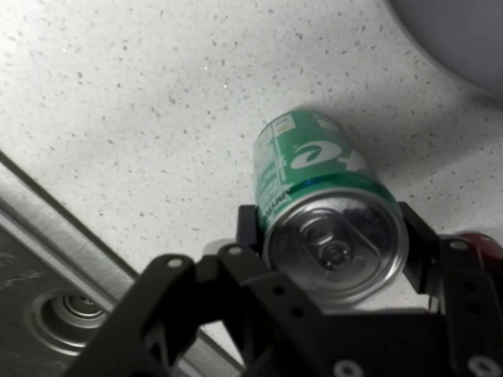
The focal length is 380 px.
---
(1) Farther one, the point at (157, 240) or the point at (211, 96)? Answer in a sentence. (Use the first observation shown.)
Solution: Out of the point at (157, 240) and the point at (211, 96), the one further from the camera is the point at (157, 240).
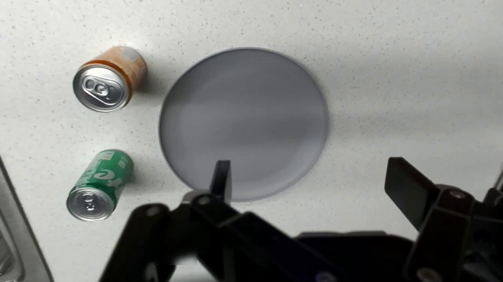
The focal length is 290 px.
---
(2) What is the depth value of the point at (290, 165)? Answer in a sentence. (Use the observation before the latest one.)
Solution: The distance from the camera to the point at (290, 165) is 15.9 cm.
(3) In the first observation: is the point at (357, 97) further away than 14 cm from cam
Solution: yes
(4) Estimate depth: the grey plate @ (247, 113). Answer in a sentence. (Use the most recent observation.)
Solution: Seen from the camera, the grey plate @ (247, 113) lies at a depth of 44.8 cm.
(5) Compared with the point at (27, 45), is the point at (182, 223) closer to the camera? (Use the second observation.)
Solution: yes
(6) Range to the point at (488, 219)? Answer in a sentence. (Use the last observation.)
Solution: The camera is separated from the point at (488, 219) by 10.6 cm.
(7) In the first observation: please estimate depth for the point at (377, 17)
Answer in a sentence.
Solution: Relative to the camera, the point at (377, 17) sits at a depth of 20.4 cm.
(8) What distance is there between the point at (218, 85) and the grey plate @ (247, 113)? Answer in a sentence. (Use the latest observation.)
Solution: Measured point to point, the point at (218, 85) and the grey plate @ (247, 113) are 6.4 cm apart.
